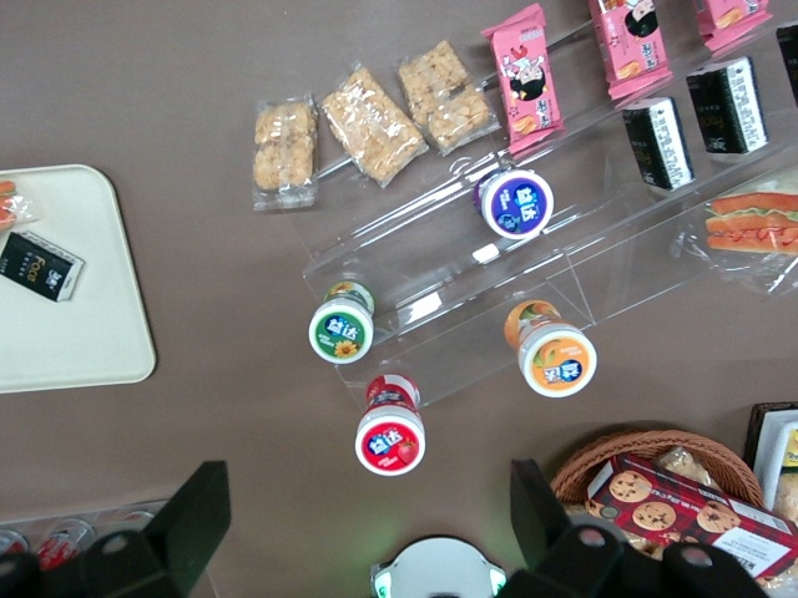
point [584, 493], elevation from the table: 40 mm
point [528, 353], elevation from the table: 230 mm
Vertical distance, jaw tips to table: 423 mm
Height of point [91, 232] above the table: 0 mm
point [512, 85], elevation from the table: 66 mm
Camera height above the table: 557 mm
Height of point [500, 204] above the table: 166 mm
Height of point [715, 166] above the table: 104 mm
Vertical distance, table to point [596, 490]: 63 mm
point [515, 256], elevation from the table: 0 mm
